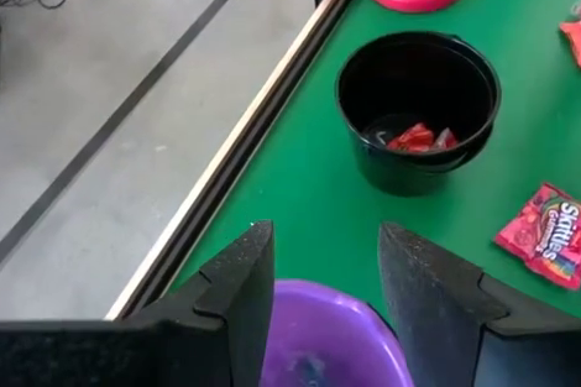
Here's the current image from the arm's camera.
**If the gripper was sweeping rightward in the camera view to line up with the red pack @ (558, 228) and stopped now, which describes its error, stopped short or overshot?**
stopped short

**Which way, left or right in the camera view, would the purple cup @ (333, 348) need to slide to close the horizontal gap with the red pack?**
right

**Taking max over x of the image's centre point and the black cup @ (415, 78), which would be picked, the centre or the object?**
the object

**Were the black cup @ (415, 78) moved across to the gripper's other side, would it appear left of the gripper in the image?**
yes

